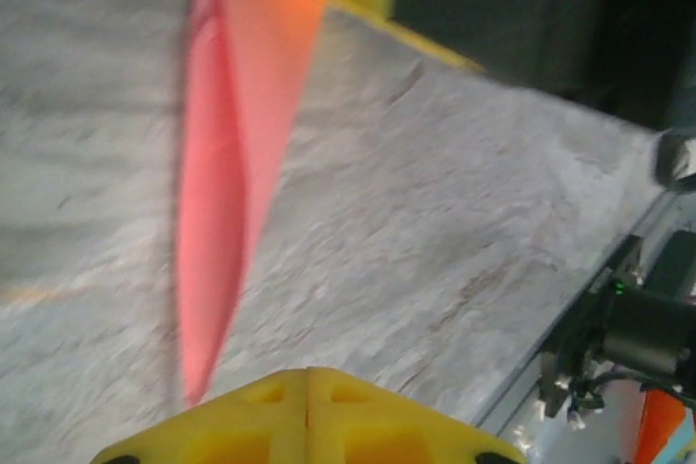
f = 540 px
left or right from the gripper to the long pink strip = Left
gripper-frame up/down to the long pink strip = 5.2cm up
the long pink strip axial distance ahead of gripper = 7.2cm
